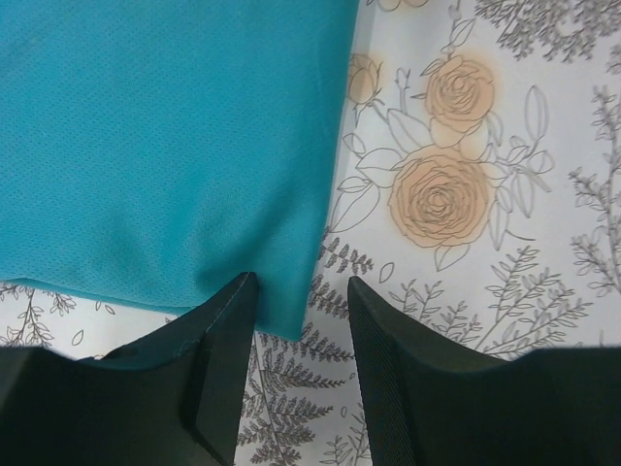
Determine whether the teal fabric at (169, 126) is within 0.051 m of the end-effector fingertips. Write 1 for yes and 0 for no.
0
